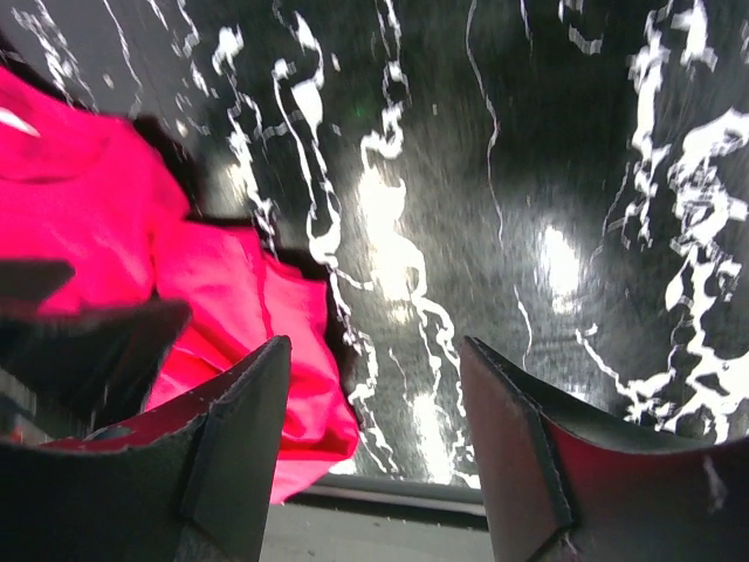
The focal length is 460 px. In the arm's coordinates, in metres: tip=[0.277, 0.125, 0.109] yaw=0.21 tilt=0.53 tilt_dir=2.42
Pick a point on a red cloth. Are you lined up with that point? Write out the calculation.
Red cloth: pixel (91, 199)
Where the gripper would land: (440, 243)
Gap right in the image ~ -0.209 m
Gap up in the image ~ 0.012 m
Image right, in the arm's axes = (cos(yaw), sin(yaw)) = (cos(0.21), sin(0.21)) = (0.978, 0.208)
Image up, in the arm's axes = (-sin(yaw), cos(yaw)) = (-0.208, 0.978)
Move = gap right * image right + gap up * image up = -0.209 * (0.978, 0.208) + 0.012 * (-0.208, 0.978) = (-0.207, -0.032) m
New position = tip + move = (0.277, 0.125) + (-0.207, -0.032) = (0.070, 0.093) m
Distance to move = sqrt((-0.207)**2 + (-0.032)**2) = 0.209 m
Lined up (within 0.02 m)? 0.209 >= 0.02, so no
